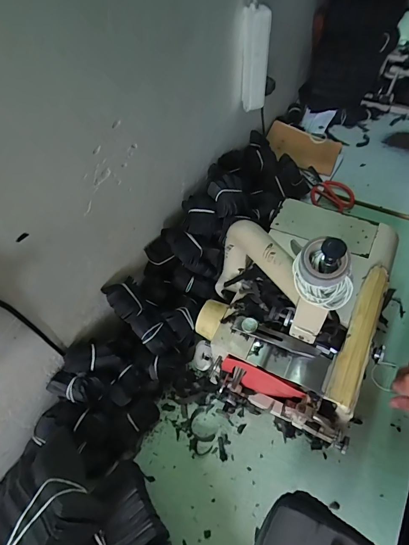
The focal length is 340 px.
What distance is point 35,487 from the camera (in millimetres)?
415

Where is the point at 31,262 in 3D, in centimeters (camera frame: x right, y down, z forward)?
(-21.0, -1.2, 40.8)

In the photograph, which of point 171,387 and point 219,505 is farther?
point 171,387

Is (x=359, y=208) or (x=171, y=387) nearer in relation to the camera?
(x=171, y=387)

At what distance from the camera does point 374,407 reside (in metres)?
0.557

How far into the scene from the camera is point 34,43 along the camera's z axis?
512 millimetres

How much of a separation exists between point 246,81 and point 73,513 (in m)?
0.733

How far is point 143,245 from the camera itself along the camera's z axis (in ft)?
2.027

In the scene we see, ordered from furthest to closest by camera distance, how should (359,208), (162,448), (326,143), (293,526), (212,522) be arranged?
(326,143)
(359,208)
(162,448)
(212,522)
(293,526)

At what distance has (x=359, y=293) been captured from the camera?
519 millimetres

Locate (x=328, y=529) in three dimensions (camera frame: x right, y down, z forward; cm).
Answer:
(13.2, 27.3, 36.1)

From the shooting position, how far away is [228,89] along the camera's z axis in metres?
0.674

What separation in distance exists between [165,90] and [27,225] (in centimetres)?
30.2

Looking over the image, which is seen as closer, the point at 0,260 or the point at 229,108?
the point at 0,260

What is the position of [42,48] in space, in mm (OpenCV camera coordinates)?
(-252, -347, 514)

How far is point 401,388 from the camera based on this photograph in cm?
47.6

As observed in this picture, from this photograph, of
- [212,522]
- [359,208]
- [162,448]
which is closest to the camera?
[212,522]

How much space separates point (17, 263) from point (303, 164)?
0.703 metres

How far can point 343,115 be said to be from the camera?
921 millimetres

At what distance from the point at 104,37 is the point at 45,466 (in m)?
0.601

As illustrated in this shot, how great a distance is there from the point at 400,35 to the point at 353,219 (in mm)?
449

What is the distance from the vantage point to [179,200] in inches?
26.25

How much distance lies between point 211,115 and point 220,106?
0.090ft
